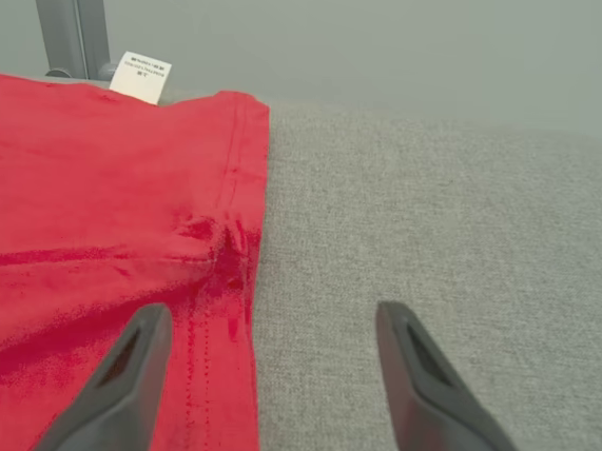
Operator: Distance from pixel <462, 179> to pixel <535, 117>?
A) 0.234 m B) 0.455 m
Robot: B
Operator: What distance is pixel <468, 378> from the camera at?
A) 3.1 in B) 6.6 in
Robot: B
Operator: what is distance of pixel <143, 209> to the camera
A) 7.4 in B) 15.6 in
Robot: A
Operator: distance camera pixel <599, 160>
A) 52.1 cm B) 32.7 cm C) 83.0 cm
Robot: B
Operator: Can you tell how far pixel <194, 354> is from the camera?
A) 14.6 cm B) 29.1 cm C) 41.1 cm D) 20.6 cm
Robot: A
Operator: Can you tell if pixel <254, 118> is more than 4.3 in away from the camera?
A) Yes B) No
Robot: A
